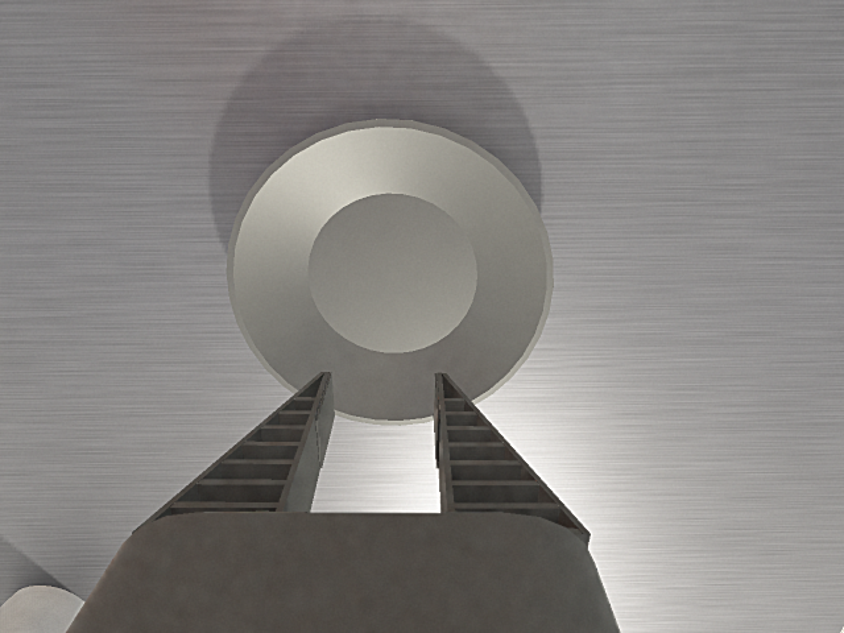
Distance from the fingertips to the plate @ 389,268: 89 millimetres.
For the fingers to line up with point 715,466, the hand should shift 185 millimetres to the right.
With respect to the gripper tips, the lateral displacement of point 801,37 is 166 millimetres to the right.
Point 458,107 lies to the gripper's right.
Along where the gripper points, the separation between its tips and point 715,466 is 92 millimetres.
